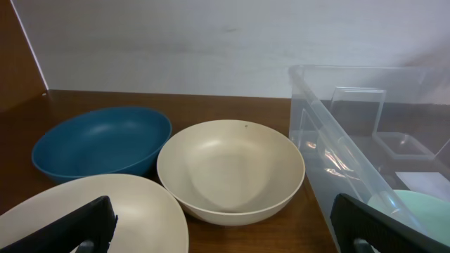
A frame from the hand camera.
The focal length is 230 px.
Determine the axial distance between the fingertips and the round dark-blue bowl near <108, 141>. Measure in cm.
about 30.2 cm
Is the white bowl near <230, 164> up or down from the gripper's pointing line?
down
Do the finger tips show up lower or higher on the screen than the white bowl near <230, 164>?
lower
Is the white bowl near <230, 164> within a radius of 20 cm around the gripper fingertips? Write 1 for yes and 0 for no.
0
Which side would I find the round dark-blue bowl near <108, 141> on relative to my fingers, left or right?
left
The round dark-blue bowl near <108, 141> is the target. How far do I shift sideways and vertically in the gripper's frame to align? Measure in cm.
left: 22.2 cm, down: 14.2 cm
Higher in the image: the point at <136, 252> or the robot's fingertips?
the robot's fingertips
